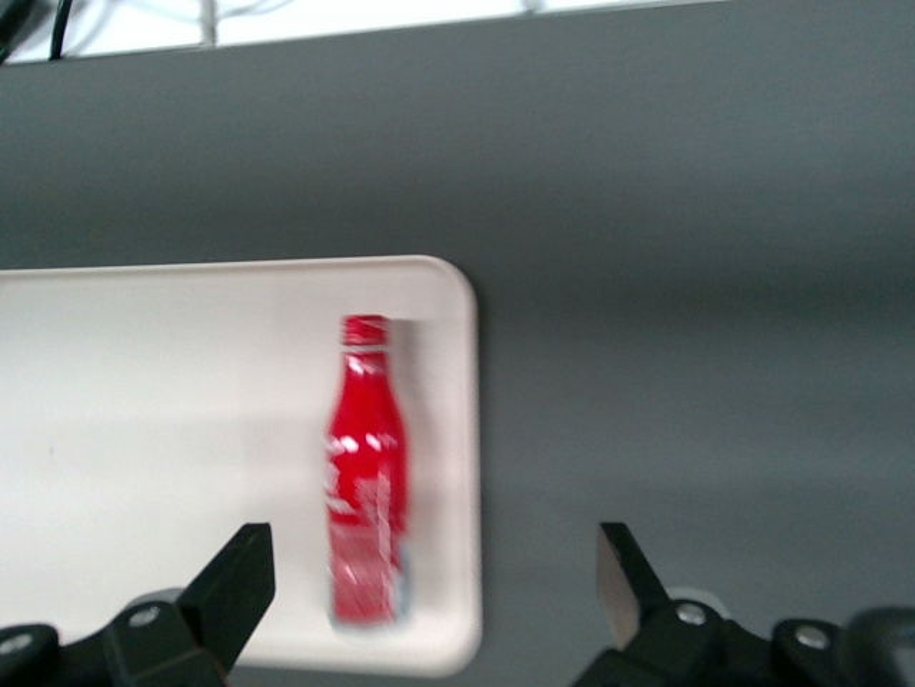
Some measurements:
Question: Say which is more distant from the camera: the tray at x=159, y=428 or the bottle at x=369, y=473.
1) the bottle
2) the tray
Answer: 2

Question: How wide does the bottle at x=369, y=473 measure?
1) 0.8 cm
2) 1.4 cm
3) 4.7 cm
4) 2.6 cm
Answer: 3

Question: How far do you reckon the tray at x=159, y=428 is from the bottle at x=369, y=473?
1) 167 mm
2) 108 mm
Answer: 1

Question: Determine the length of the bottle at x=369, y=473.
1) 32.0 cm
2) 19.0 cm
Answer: 2

